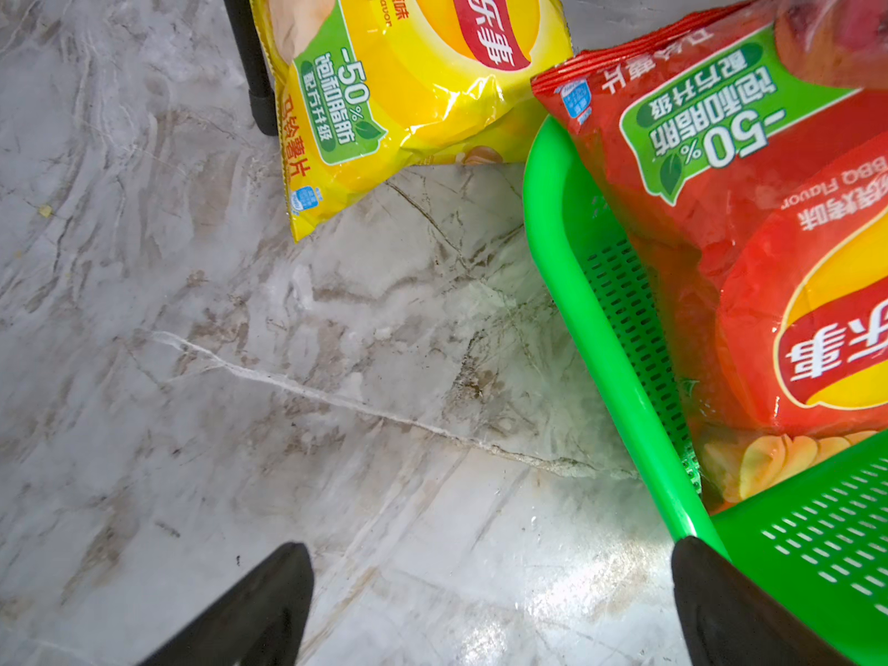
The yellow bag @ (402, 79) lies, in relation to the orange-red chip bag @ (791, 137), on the left side of it in the image.
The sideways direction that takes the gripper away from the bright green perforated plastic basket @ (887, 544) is left.
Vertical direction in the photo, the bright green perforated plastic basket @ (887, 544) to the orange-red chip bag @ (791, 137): up.
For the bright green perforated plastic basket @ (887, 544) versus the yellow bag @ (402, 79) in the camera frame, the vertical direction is down.
